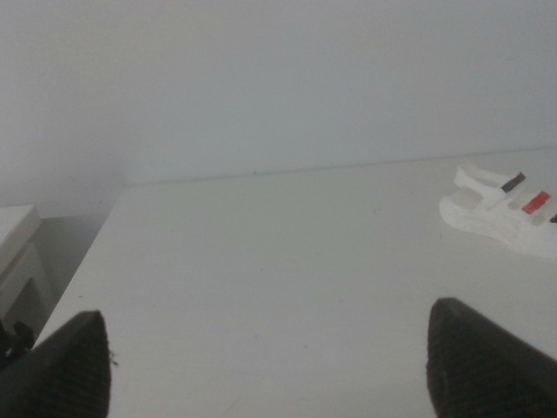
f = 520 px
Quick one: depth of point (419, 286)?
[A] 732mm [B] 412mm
[B] 412mm
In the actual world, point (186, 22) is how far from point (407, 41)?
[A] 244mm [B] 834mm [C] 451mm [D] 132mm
[A] 244mm
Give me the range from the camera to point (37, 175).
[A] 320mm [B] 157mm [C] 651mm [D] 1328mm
[C] 651mm
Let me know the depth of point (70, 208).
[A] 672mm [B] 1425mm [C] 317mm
[A] 672mm
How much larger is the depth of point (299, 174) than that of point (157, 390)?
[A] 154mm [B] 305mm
[B] 305mm
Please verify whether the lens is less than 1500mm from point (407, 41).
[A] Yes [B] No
[A] Yes
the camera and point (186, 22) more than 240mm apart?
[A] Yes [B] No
[A] Yes
